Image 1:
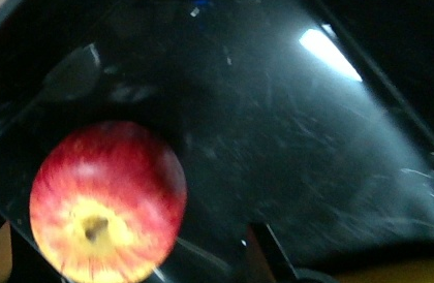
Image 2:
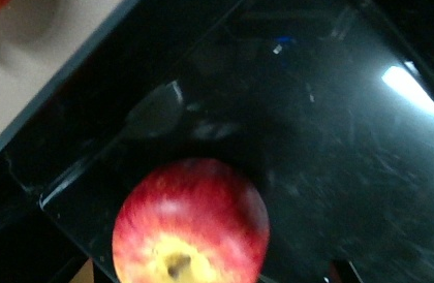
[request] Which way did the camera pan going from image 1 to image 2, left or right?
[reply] Left
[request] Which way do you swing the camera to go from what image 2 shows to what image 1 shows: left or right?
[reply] Right
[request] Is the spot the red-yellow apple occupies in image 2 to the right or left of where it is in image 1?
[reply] Right
